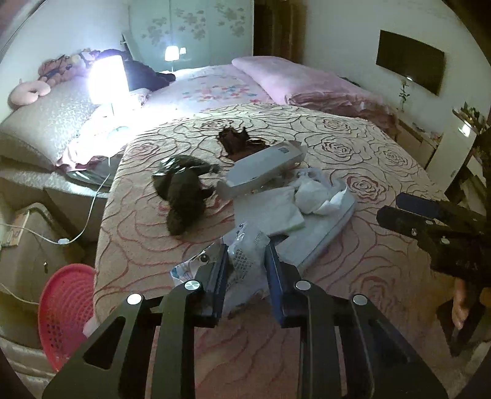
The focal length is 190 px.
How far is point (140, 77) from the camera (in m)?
1.022
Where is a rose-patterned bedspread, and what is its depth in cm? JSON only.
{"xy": [353, 147], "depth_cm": 30.0}
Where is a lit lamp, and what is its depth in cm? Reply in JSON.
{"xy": [107, 80], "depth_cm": 45.3}
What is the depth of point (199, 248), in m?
0.164
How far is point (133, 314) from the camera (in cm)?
5.5
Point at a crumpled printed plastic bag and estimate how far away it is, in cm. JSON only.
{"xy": [245, 255], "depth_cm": 10.8}
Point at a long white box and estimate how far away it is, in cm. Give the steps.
Pixel: (264, 172)
Endpoints: (253, 153), (267, 182)
Apparent size = √((267 − 253)² + (182 − 153)²) = 32 px
Actual size ≈ 3.3 cm
Depth = focal length × actual size ÷ apparent size = 190 × 3.3 ÷ 32 = 19.6 cm
